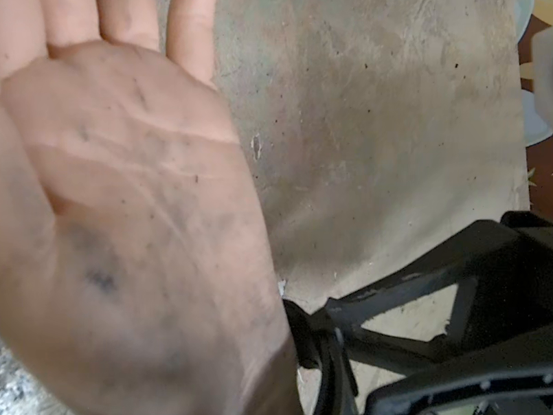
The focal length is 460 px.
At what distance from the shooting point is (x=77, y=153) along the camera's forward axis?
9.4 cm

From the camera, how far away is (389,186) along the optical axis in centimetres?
29.7

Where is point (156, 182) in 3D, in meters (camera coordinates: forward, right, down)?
(0.106, -0.029, -0.006)

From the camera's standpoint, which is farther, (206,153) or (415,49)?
(415,49)

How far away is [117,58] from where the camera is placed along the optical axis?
10.8cm

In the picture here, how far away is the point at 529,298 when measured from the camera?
0.602 ft

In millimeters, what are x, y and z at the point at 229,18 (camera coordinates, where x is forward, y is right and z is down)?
(188, -21, -73)

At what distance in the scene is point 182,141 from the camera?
11.5cm

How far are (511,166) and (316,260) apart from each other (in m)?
0.345

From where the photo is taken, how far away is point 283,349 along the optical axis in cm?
13.1

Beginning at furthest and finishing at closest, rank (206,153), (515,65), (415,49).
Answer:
(515,65) > (415,49) > (206,153)

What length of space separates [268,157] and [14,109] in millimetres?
131

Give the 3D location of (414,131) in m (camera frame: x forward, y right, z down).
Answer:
(0.325, 0.090, -0.048)

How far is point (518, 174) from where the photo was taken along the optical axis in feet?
1.713

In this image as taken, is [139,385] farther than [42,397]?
No

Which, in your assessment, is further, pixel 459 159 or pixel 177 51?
pixel 459 159

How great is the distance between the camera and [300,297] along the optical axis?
227 millimetres

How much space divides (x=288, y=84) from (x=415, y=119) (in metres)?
0.140

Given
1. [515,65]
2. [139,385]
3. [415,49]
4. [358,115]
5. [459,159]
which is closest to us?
[139,385]

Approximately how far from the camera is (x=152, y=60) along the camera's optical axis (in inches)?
4.57

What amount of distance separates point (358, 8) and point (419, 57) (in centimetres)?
8.1

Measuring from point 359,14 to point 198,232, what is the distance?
0.202 m
